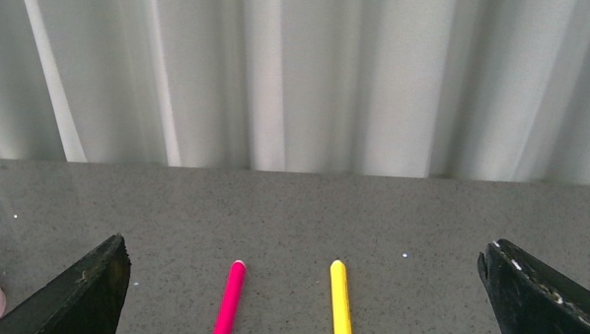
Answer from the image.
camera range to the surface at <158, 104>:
0.62 meters
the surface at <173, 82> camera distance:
0.58 meters
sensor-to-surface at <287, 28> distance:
0.54 meters
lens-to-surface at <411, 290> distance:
0.45 meters
